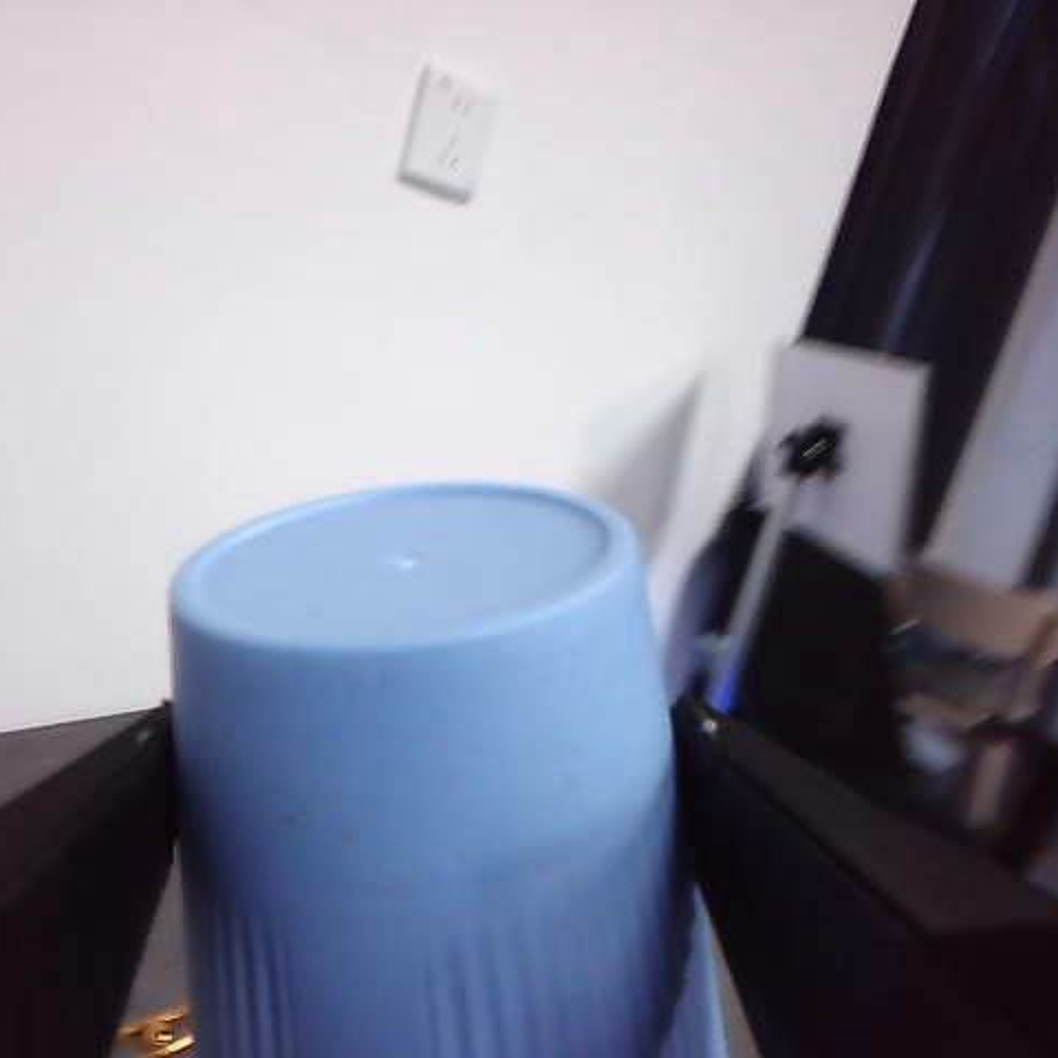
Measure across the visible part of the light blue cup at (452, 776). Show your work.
Physical span ≈ 5.7 cm
Edges: (179, 795), (672, 762)
Span in pixels = √((672 - 179)² + (795 - 762)²) = 494 px
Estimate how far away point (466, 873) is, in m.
0.10
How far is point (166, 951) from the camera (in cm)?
58.8
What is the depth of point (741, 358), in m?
1.22
